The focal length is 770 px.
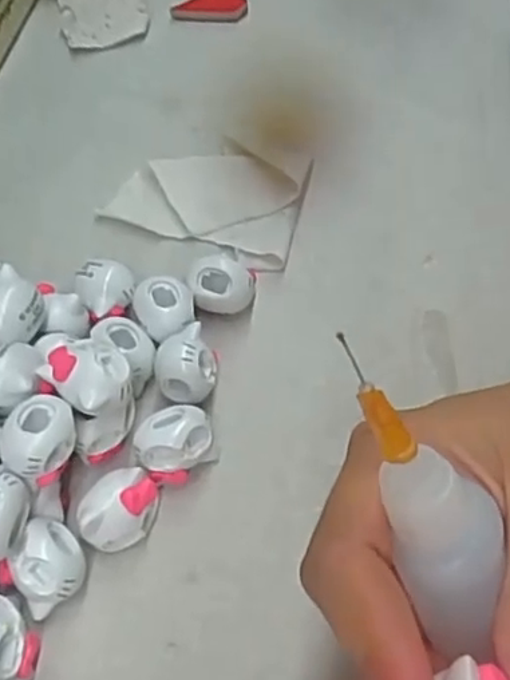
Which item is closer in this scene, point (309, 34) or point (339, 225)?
point (339, 225)

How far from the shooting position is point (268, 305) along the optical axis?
0.294 meters

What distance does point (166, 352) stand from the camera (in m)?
0.260

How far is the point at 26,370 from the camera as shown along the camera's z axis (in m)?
0.236

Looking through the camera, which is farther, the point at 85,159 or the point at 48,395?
the point at 85,159

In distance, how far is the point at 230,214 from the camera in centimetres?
31.2

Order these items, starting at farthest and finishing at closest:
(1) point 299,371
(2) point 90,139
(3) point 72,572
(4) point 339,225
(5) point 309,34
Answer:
(5) point 309,34
(2) point 90,139
(4) point 339,225
(1) point 299,371
(3) point 72,572

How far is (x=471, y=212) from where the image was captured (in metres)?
0.313

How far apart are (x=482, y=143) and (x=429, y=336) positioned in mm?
100

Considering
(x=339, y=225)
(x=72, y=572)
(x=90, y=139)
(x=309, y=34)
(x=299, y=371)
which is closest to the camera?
(x=72, y=572)

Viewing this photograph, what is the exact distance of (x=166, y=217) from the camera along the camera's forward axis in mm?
315

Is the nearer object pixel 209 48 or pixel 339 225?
pixel 339 225

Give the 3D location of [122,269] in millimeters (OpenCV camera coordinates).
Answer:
(-48, -25, 283)

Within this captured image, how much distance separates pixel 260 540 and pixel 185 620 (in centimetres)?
3.3

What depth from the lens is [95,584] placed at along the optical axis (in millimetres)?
239

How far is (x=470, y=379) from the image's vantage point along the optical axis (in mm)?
273

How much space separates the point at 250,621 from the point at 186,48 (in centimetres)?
27.3

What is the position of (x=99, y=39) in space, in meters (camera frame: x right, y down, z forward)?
(-0.075, -0.146, 0.379)

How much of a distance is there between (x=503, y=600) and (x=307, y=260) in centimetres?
17.7

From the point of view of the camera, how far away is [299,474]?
258mm

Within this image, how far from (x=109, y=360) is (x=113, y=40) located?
0.685ft

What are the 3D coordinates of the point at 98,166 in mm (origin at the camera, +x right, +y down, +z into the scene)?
(-68, -75, 339)

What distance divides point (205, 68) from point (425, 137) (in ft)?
0.364
